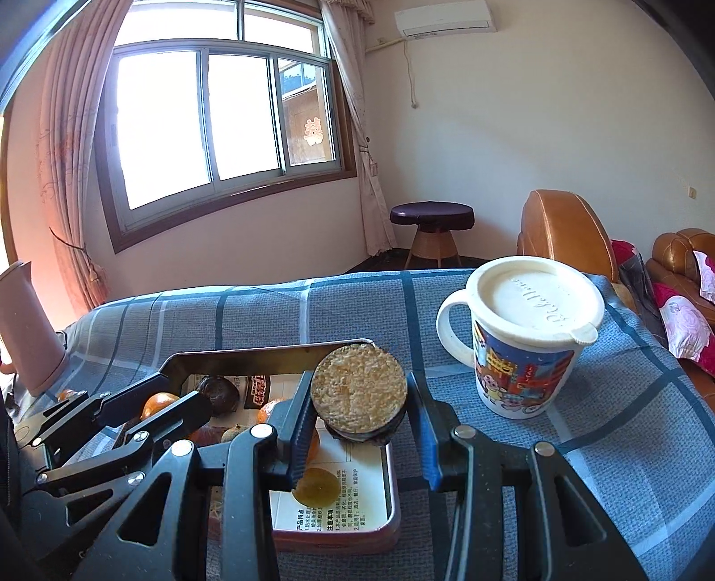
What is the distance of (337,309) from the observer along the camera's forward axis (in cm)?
26.9

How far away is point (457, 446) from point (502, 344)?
0.092 meters

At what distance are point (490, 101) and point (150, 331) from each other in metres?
2.400

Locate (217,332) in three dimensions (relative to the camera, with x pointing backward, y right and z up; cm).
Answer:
(-28.0, -16.1, -2.8)

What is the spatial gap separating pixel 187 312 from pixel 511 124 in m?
2.312

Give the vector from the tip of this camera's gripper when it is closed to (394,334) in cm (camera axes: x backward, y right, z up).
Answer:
(-12.3, 3.1, 1.2)

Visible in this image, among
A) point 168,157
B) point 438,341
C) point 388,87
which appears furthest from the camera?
point 388,87

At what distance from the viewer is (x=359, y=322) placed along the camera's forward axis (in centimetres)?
26.1

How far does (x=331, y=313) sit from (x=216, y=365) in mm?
123

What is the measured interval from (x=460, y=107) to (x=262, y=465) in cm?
242.1

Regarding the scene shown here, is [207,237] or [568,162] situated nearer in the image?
[207,237]

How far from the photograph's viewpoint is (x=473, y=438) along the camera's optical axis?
73 millimetres

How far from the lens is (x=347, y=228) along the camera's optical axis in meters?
2.147

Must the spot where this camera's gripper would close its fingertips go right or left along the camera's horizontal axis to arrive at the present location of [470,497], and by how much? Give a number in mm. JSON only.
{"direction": "right", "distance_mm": 25}

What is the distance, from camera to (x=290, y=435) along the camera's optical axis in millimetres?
77

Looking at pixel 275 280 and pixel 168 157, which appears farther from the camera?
pixel 275 280

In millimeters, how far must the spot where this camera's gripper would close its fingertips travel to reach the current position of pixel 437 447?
62

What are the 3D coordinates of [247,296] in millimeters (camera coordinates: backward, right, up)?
(-294, -128, 13)

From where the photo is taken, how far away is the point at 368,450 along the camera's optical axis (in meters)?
0.176

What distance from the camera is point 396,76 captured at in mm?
1722

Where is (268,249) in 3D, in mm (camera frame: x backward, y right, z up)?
(-1559, -553, 353)

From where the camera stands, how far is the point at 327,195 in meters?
1.891

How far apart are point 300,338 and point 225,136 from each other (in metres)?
1.548

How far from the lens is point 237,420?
0.205 metres

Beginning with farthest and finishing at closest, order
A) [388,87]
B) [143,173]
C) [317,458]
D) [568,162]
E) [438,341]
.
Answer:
[388,87], [568,162], [143,173], [438,341], [317,458]

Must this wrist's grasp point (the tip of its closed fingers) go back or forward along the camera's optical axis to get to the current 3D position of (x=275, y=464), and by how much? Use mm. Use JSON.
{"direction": "back", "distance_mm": 61}

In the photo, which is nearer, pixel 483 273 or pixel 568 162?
pixel 483 273
